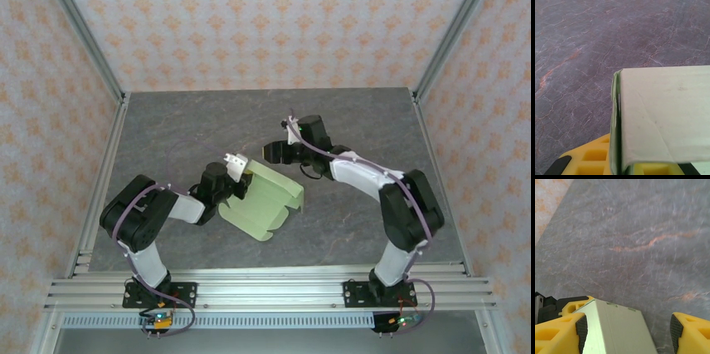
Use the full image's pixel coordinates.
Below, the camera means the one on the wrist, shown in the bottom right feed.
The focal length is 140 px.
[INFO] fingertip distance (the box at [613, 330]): 6 centimeters
